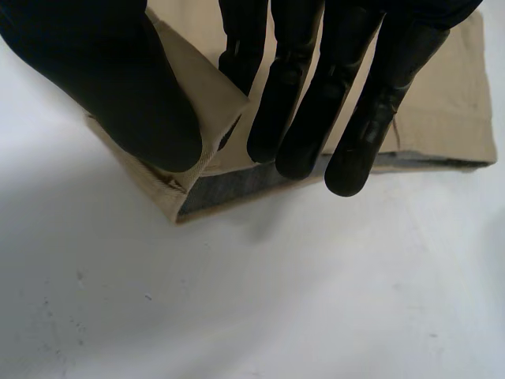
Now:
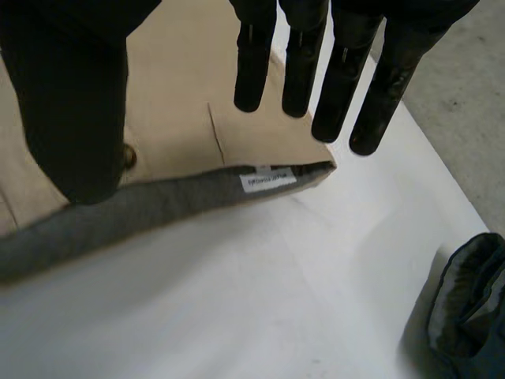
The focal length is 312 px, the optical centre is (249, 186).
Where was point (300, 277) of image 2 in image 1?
[422, 244]
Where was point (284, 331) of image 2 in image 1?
[402, 298]
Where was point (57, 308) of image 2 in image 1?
[193, 230]
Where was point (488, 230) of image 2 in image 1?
out of view
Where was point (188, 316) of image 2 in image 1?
[310, 262]
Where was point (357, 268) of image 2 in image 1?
[484, 246]
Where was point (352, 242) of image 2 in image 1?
[480, 216]
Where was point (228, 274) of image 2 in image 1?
[350, 227]
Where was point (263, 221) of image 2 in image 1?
[388, 177]
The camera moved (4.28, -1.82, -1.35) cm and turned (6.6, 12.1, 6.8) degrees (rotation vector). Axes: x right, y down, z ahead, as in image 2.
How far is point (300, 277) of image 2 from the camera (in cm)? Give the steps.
Same point in image 1: (422, 244)
Lens distortion: small
Without the rotation = (422, 244) rotated by (-6.6, -12.1, -6.8) degrees = (354, 259)
Parallax in x = 354 - 300 = 54 px
Pixels from centre = 354 - 249 = 105 px
Depth = (focal length * move right - pixels from centre * move ahead) / parallax = (312 * 4.28 - 105 * (-1.35)) / 54 = (1335.36 - (-141.75)) / 54 = 1477.11 / 54 = 27.4 cm
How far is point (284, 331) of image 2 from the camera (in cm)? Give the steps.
Same point in image 1: (402, 298)
Lens distortion: small
Without the rotation = (402, 298) rotated by (-6.6, -12.1, -6.8) degrees = (345, 315)
Parallax in x = 345 - 284 = 61 px
Pixels from centre = 345 - 249 = 96 px
Depth = (focal length * move right - pixels from centre * move ahead) / parallax = (312 * 4.28 - 96 * (-1.35)) / 61 = (1335.36 - (-129.6)) / 61 = 1464.96 / 61 = 24.0 cm
